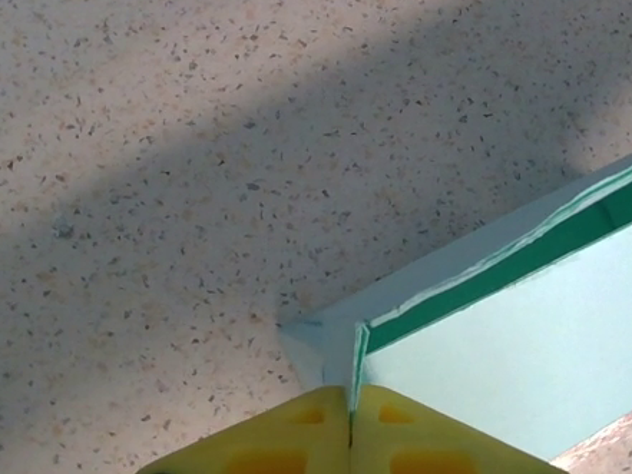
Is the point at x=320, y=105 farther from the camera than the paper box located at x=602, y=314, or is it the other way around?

The point at x=320, y=105

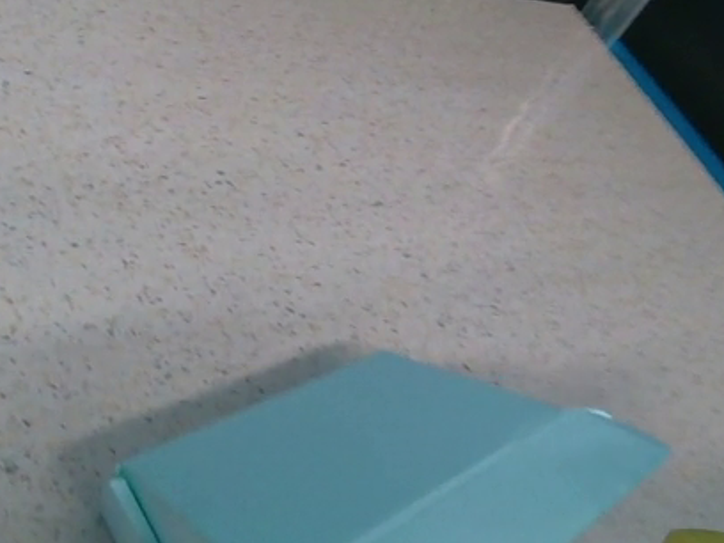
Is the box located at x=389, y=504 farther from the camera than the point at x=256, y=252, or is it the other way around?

The point at x=256, y=252

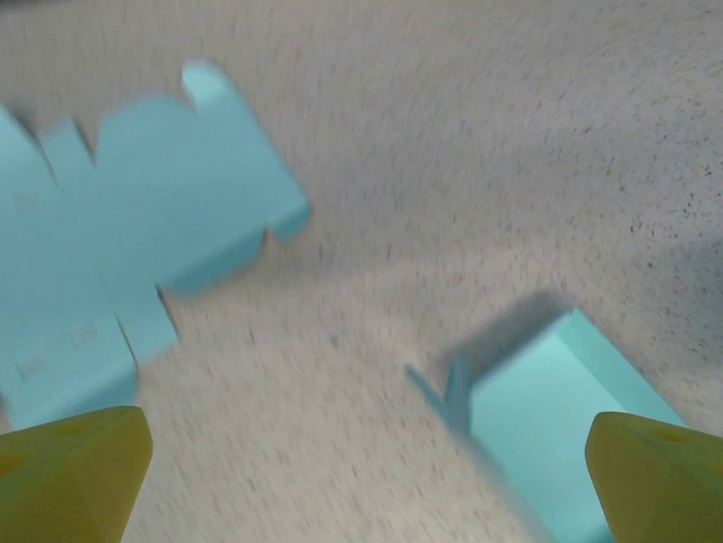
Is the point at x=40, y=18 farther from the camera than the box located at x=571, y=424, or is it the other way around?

The point at x=40, y=18

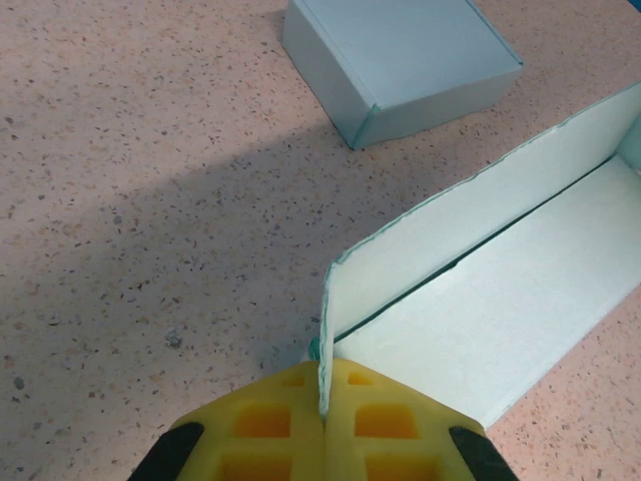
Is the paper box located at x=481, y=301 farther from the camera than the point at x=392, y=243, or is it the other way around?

The paper box located at x=481, y=301

